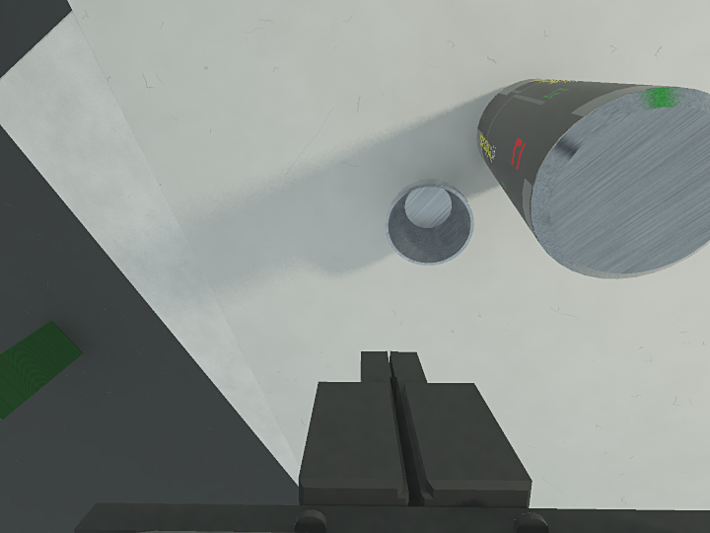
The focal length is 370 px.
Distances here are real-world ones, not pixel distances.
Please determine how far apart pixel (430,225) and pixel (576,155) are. 0.153 m
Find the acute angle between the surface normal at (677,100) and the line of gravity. 45 degrees
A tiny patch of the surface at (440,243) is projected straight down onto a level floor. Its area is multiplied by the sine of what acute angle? 14 degrees
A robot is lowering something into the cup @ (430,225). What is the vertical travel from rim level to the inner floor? 0.036 m
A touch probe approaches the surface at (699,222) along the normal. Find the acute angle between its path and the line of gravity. 0 degrees
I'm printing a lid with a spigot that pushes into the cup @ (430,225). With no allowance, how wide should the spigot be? 0.046 m
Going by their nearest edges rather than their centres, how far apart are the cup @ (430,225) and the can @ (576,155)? 0.018 m
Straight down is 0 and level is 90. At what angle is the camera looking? 29 degrees
